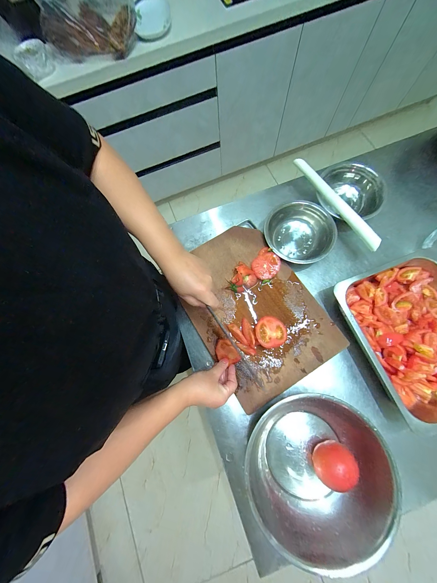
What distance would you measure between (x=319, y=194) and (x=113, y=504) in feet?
5.350

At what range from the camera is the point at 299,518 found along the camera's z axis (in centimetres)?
38.5

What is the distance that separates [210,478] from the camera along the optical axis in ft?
3.512

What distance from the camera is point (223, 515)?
1020 mm

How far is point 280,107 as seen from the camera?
0.954 metres

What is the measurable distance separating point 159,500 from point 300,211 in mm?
1475

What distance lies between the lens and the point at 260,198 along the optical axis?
62.3 cm

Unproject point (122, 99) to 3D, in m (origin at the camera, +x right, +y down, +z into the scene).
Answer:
(-0.401, -0.798, 0.859)

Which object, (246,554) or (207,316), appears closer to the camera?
(207,316)

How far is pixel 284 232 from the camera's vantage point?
58.2 cm

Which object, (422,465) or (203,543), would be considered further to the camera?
(203,543)

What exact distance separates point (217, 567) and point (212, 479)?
362 mm

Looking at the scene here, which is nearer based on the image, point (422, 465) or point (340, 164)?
point (422, 465)

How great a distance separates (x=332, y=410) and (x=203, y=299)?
341 millimetres

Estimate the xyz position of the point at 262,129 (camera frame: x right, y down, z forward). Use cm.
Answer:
(24.1, -87.7, 111.9)

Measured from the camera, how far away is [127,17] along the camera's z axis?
691mm

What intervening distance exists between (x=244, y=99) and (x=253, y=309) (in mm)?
1113

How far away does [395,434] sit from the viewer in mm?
434

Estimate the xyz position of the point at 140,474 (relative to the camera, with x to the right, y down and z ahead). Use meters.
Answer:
(-0.410, 0.965, 1.086)

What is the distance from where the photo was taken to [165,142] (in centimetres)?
103.6

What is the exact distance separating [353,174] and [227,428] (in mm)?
717

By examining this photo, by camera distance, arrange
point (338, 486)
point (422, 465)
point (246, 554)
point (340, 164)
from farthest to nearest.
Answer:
point (246, 554), point (340, 164), point (422, 465), point (338, 486)

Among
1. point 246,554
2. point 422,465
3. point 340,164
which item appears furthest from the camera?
point 246,554
